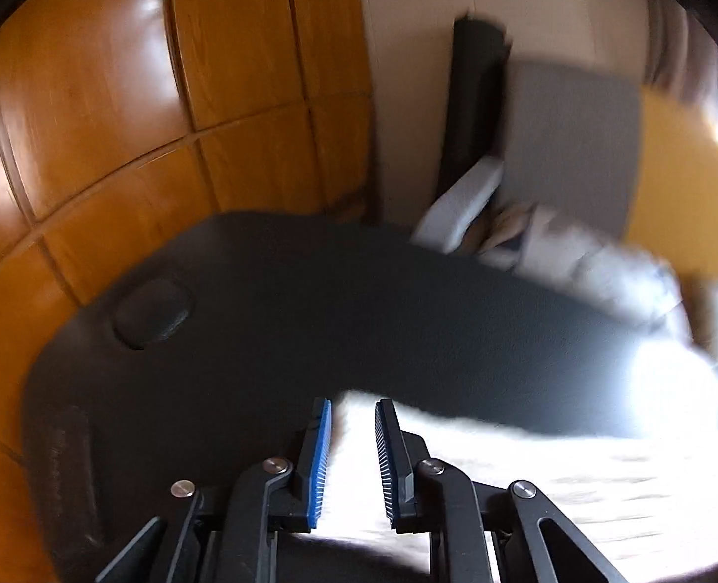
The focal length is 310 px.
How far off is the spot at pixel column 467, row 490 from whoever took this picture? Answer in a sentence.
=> The distance from the camera to the spot at pixel column 467, row 490 is 60 mm.
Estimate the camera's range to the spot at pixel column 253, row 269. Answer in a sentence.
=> The spot at pixel column 253, row 269 sits 361 mm from the camera.
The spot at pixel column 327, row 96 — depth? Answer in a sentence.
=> The spot at pixel column 327, row 96 sits 792 mm from the camera.
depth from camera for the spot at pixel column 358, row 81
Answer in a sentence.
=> The spot at pixel column 358, row 81 lies at roughly 878 mm from the camera.
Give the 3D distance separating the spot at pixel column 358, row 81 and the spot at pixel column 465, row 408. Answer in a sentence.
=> The spot at pixel column 465, row 408 lies at a distance from the spot at pixel column 358, row 81 of about 1064 mm.
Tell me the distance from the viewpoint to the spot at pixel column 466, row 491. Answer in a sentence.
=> The range from the camera to the spot at pixel column 466, row 491 is 60 mm.
